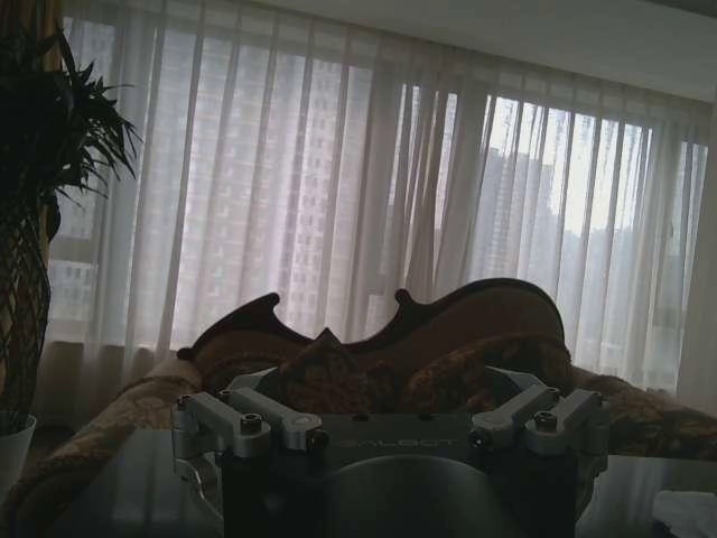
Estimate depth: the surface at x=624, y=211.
approx. 108.4 in
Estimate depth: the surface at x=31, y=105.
approx. 55.8 in
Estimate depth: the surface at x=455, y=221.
approx. 101.2 in
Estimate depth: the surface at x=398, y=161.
approx. 97.3 in
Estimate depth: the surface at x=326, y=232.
approx. 95.0 in
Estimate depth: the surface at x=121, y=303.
approx. 88.4 in
